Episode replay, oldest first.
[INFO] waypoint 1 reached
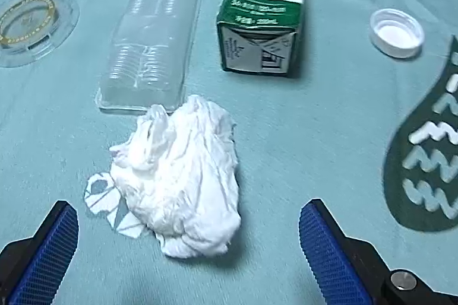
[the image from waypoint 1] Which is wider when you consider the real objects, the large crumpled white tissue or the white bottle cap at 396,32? large crumpled white tissue
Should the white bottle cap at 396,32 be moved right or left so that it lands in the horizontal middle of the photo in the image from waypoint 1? left
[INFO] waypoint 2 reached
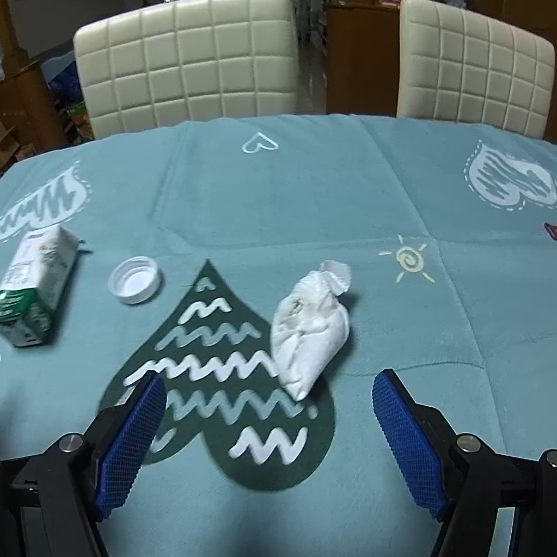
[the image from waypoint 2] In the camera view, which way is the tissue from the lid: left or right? right
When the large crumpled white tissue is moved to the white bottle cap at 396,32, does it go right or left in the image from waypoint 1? right
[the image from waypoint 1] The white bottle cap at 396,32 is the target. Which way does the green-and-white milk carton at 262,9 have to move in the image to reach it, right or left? right
